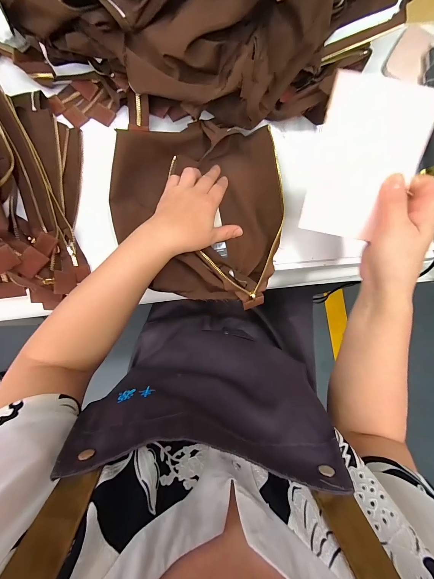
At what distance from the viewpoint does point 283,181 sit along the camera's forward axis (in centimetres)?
38.4

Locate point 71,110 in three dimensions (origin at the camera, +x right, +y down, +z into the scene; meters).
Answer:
(-0.240, -0.295, 0.402)

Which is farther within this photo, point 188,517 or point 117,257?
point 117,257

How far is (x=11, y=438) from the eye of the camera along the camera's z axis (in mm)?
200

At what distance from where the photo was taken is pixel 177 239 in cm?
30.7

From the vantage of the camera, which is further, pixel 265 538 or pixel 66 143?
pixel 66 143

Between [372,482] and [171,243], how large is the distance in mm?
299

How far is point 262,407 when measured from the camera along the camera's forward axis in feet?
0.847

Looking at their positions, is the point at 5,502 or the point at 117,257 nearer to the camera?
the point at 5,502

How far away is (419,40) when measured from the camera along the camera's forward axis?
43.8 centimetres

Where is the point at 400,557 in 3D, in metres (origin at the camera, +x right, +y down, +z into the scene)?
(0.122, 0.178, 0.162)

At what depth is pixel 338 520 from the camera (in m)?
0.174

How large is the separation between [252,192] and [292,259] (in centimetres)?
12.5

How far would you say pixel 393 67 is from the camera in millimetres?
455

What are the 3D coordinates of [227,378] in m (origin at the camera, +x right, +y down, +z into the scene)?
(0.012, 0.109, 0.298)

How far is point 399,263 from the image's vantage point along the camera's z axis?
24.9cm

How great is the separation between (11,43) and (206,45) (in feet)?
1.101

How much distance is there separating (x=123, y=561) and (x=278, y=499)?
11.1cm

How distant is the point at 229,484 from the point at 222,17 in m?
0.478

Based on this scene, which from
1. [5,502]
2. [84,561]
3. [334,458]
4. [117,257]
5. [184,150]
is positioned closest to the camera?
[84,561]

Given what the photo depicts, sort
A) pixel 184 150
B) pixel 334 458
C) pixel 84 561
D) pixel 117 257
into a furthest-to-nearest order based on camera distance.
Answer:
pixel 184 150, pixel 117 257, pixel 334 458, pixel 84 561

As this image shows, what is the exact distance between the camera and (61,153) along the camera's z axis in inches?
15.09

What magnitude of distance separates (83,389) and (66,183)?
0.308 metres
